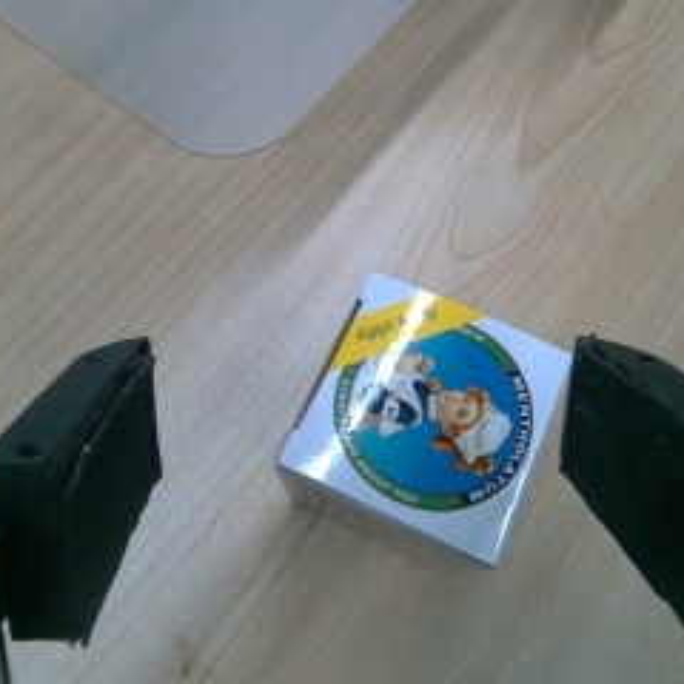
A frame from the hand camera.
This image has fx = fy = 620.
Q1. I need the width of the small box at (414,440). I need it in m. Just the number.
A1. 0.045

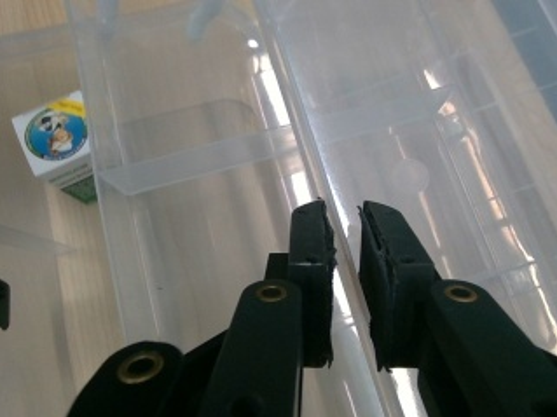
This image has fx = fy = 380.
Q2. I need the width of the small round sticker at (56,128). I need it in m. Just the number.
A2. 0.035

